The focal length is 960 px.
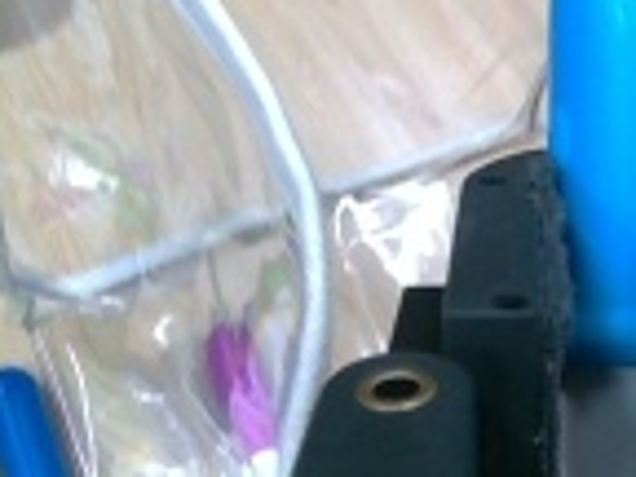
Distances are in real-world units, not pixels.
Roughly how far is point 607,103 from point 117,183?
291 mm

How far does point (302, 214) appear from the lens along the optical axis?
13.8 cm

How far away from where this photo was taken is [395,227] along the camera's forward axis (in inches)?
14.29

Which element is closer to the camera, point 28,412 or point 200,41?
point 200,41

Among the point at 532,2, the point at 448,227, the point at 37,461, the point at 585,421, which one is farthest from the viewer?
the point at 532,2

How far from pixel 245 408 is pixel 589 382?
24.4cm

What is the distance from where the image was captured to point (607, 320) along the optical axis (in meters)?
0.093

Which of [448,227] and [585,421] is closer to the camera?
[585,421]

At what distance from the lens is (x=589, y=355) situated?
9.4 centimetres

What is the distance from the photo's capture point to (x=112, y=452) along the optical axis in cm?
32.4

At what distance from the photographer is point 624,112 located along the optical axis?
0.321 ft

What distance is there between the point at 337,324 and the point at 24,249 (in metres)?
0.109

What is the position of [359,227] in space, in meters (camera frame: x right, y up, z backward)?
(0.017, 0.004, -0.363)

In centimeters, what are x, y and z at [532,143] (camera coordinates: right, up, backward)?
(8.6, 3.8, -37.9)

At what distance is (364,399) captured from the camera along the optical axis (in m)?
0.073

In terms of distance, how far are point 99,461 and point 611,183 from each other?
25.6cm

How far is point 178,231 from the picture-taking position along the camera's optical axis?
1.181 feet

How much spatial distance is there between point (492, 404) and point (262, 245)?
284 millimetres

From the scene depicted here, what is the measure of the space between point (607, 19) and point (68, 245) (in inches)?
11.18

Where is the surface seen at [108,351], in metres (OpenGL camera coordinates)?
(-0.065, -0.036, -0.340)

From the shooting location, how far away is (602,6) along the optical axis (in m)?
0.101

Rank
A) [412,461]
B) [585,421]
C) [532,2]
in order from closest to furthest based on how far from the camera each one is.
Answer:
[412,461] → [585,421] → [532,2]

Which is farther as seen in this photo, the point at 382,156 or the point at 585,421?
the point at 382,156
